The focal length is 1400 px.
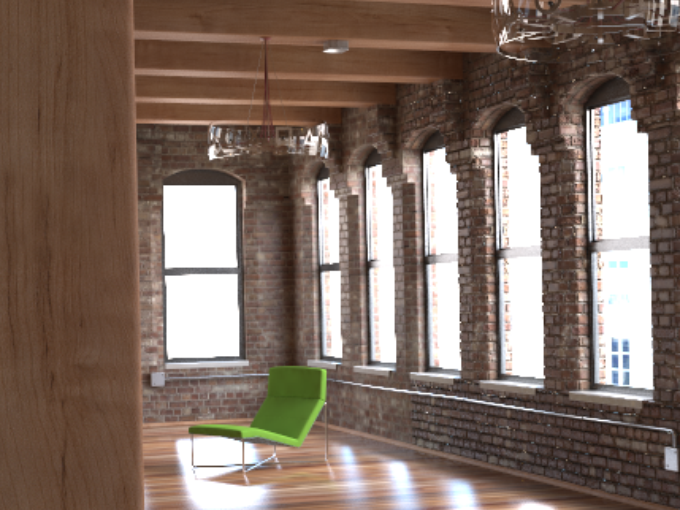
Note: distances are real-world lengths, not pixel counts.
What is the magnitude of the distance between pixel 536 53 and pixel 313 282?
9.96 meters

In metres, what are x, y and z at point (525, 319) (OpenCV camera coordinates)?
(1.43, 0.50, 10.85)

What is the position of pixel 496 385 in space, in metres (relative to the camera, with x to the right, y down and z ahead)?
(1.22, 1.02, 10.93)

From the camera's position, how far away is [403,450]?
12468 mm

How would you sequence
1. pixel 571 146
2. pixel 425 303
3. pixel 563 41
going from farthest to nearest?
pixel 425 303, pixel 571 146, pixel 563 41

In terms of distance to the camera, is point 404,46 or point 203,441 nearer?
point 404,46

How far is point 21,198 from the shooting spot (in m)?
1.52

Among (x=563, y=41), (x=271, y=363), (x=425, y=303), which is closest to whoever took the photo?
(x=563, y=41)

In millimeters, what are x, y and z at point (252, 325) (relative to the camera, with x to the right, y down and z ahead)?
(-982, 796, 15793)

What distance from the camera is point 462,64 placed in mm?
11393

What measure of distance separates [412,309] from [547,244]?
275cm

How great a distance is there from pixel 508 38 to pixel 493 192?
6215 mm

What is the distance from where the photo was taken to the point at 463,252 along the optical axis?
11.5 meters

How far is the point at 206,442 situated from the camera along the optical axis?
13521mm

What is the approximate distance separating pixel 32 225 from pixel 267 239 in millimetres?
14328

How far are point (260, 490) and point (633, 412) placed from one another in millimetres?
2765

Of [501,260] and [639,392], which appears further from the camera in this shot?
[501,260]

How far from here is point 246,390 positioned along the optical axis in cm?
1570

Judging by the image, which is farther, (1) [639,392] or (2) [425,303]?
(2) [425,303]

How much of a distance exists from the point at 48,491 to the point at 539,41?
441cm

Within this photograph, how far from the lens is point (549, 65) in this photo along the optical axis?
10.0 m

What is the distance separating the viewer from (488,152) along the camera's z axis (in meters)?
11.3

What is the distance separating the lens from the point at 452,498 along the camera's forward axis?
9.51m
